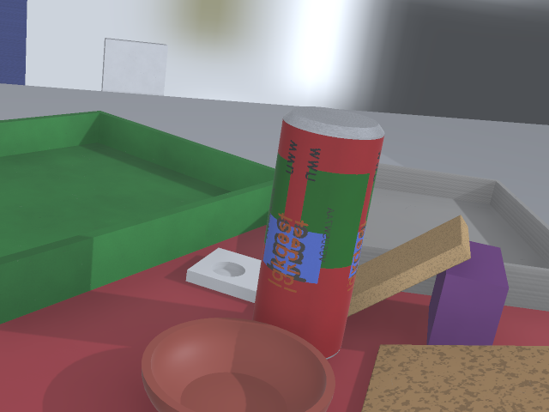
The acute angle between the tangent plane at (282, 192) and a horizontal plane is 90°.
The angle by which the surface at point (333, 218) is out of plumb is 0°.
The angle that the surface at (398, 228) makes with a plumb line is 90°.
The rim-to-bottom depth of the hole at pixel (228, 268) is 0.5 centimeters.
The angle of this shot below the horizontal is 19°.
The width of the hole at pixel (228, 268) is 2.3 centimeters.
